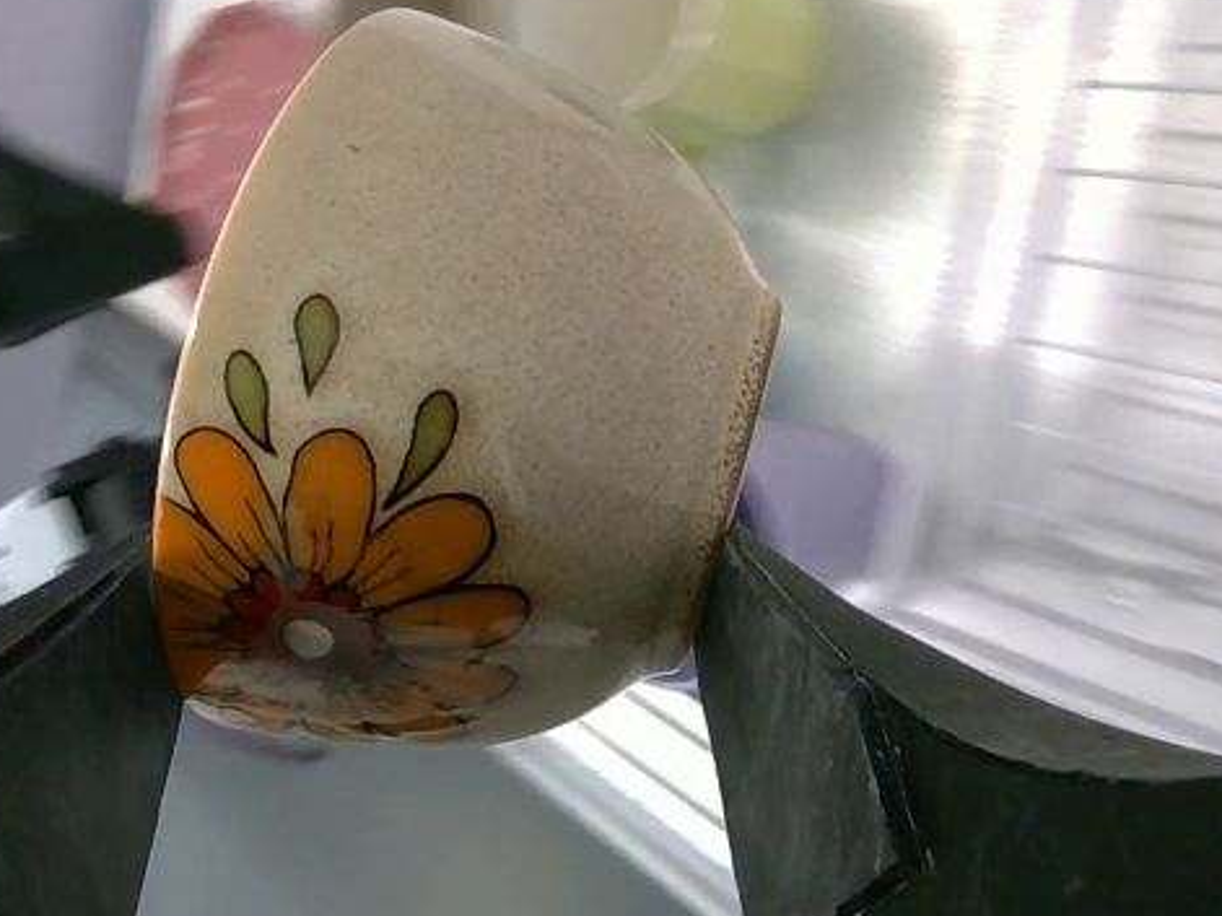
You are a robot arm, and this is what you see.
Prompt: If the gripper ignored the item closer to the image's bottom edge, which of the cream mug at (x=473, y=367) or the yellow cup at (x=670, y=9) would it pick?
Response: The yellow cup.

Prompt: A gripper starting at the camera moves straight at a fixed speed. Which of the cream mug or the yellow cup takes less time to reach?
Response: The cream mug.

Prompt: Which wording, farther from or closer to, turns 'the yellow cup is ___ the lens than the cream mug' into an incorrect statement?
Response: Closer to.

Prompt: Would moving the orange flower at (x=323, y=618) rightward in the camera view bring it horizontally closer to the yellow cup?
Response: Yes.

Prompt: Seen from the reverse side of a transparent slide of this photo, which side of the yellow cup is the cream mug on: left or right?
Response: Right.

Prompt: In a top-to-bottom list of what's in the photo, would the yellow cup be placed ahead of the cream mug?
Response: Yes.

